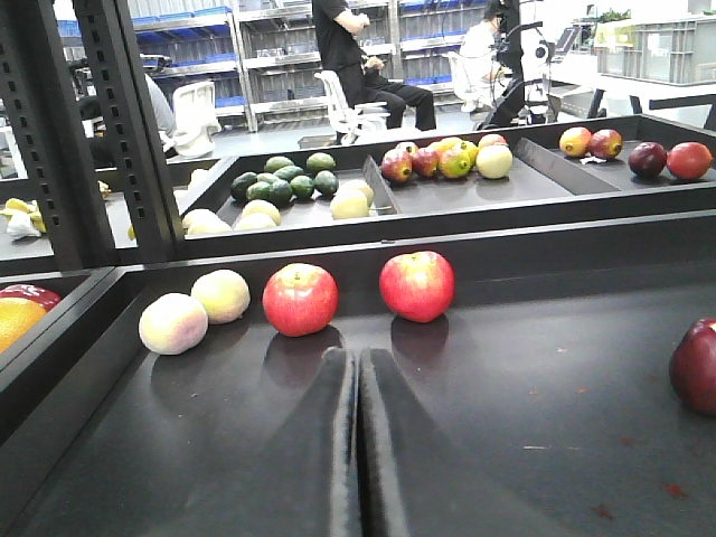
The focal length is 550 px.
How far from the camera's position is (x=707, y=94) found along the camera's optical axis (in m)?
1.859

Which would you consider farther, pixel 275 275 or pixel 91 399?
pixel 275 275

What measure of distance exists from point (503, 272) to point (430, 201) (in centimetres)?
41.6

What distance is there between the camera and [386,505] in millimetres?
65

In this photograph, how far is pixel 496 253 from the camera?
805mm

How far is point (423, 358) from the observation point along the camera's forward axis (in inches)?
25.28

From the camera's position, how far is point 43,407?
1.822 ft

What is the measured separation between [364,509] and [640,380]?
0.543 metres

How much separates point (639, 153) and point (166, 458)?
108.7 centimetres

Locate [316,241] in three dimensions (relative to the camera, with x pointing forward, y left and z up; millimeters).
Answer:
(912, 64, 17)

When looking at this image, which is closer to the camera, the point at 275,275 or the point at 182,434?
the point at 182,434

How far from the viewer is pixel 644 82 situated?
2.149 meters

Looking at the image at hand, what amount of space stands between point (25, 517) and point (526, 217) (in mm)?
757

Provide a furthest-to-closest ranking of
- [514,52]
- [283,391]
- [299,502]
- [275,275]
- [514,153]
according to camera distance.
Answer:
1. [514,52]
2. [514,153]
3. [275,275]
4. [283,391]
5. [299,502]

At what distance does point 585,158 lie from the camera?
1398mm

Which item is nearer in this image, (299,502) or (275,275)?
(299,502)

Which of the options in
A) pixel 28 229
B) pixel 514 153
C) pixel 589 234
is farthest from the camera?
pixel 514 153

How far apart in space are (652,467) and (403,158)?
3.295 ft

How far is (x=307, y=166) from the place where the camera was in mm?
1518

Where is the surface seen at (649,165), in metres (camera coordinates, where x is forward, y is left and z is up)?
(1.161, -0.614, 0.181)

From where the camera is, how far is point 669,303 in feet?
2.293

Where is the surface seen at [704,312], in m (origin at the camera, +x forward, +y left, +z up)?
(0.669, -0.419, -0.073)

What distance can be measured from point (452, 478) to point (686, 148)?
1.255 m
